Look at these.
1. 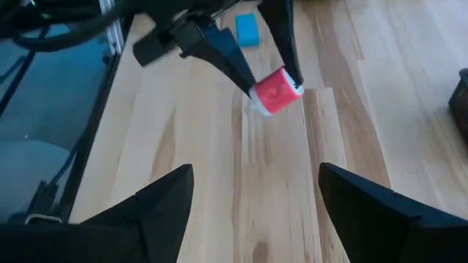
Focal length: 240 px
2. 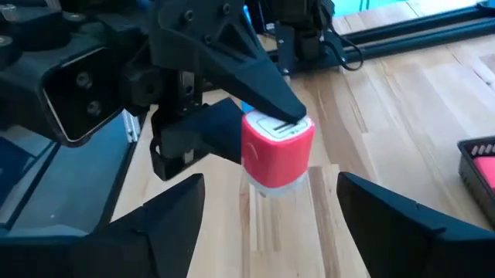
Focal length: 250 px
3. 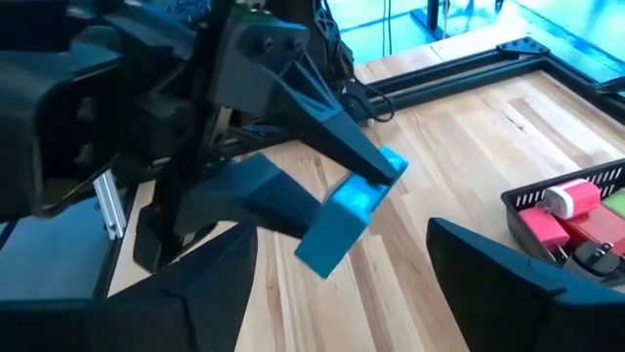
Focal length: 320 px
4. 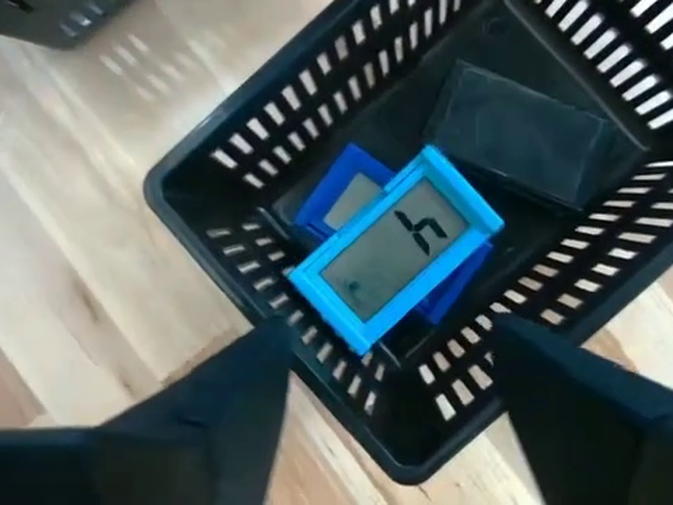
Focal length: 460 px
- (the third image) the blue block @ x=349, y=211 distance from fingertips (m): 0.007
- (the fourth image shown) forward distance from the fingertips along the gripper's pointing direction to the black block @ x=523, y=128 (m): 0.069
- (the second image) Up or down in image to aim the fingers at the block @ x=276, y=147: up
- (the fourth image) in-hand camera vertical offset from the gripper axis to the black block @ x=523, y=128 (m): up 0.042
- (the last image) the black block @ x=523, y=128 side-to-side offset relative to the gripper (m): right 0.047
